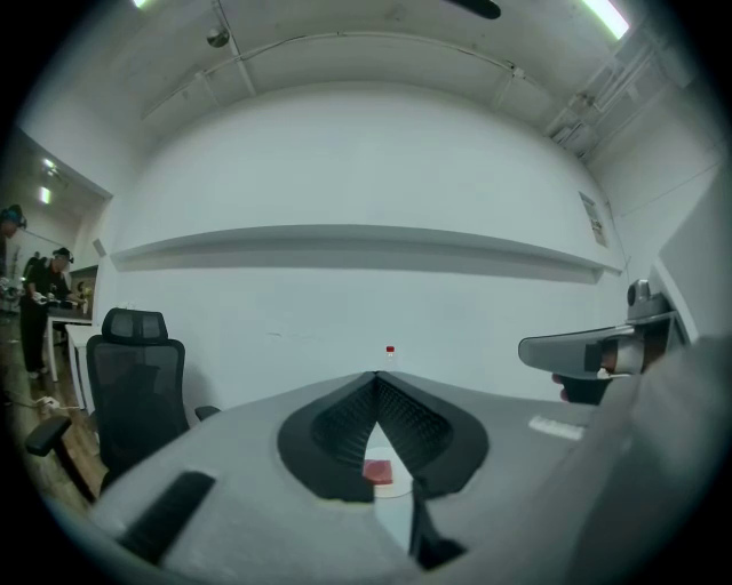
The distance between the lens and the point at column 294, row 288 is 844 millimeters.
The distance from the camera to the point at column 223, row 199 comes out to 739 millimeters.
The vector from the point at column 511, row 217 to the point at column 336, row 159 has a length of 1036 millimeters.
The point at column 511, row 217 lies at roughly 783 millimeters from the camera.
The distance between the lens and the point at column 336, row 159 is 789 millimeters.
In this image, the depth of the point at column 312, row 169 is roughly 775 millimeters.
